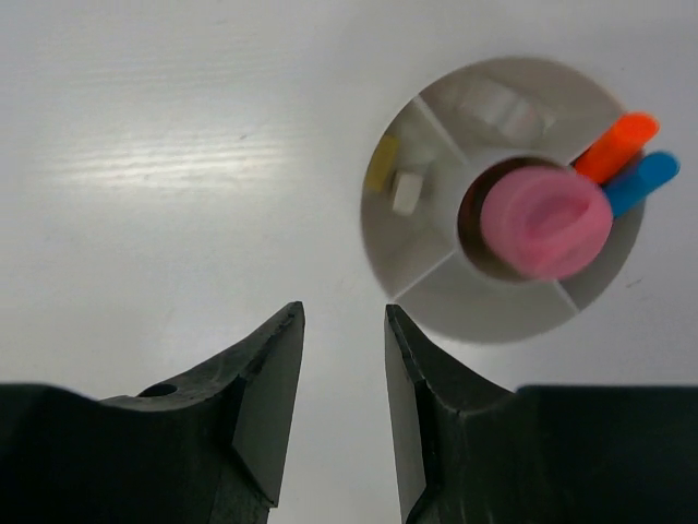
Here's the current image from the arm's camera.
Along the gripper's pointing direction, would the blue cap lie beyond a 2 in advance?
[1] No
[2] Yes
[2] Yes
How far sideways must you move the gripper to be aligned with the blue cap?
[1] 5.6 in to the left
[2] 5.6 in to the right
[2] 5.6 in to the right
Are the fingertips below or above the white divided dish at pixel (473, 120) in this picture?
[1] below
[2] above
[1] below
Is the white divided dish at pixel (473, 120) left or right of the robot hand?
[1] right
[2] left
[1] right
